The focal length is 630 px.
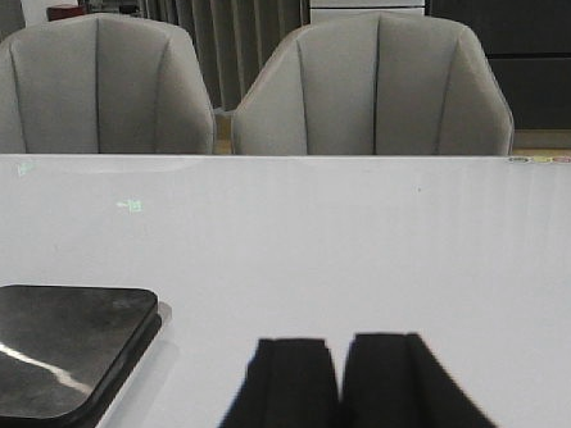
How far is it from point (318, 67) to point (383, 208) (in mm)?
513

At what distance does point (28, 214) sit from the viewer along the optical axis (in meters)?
0.74

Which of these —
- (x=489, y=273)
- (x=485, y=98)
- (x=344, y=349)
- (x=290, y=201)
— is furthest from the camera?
(x=485, y=98)

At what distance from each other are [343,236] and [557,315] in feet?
0.74

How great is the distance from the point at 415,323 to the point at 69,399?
0.816 feet

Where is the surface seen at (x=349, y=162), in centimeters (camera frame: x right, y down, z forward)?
(8.7, -7.1, 85.4)

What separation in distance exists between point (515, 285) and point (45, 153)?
0.96m

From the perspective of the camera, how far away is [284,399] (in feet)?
0.31

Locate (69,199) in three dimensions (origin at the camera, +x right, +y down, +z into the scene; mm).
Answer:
(-256, -18, 774)

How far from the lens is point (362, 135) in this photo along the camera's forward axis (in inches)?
45.17

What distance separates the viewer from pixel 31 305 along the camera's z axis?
18.28 inches

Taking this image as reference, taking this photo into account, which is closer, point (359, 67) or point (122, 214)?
point (122, 214)

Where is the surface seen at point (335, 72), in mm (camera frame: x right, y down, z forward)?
(91, -256, 1137)

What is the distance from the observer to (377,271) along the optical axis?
1.838 feet

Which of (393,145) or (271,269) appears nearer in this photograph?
(271,269)

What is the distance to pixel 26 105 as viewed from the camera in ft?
3.93

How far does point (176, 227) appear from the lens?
0.68 meters

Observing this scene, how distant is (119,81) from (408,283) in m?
0.84

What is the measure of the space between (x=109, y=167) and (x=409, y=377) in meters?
0.83

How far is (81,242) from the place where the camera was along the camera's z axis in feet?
2.15

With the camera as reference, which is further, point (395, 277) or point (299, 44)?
point (299, 44)

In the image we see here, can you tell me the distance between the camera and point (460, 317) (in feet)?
1.59

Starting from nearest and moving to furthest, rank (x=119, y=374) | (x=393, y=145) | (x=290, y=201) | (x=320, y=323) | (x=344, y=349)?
1. (x=119, y=374)
2. (x=344, y=349)
3. (x=320, y=323)
4. (x=290, y=201)
5. (x=393, y=145)
